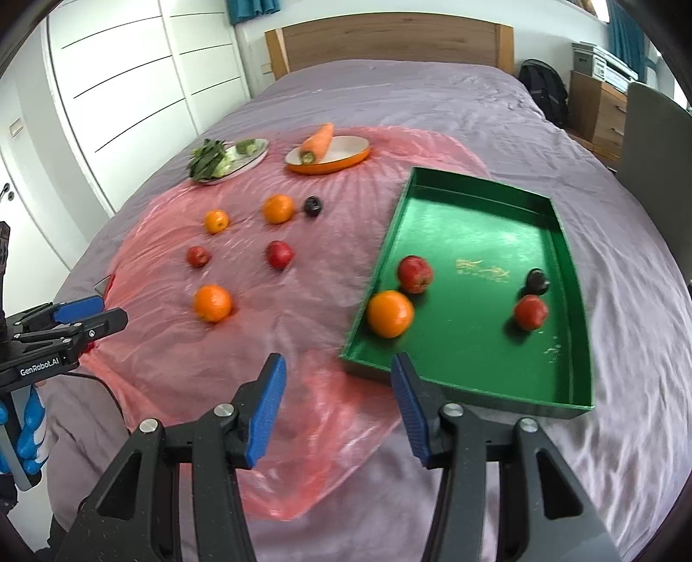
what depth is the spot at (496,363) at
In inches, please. 7.7in from the camera.
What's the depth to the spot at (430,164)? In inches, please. About 15.4in from the camera.
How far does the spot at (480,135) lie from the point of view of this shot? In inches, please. Close to 19.9in.
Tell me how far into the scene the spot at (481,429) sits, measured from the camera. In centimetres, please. Roughly 6.3cm.
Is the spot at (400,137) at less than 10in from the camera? no
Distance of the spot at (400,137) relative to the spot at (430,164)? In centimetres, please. Looks like 10.7cm.
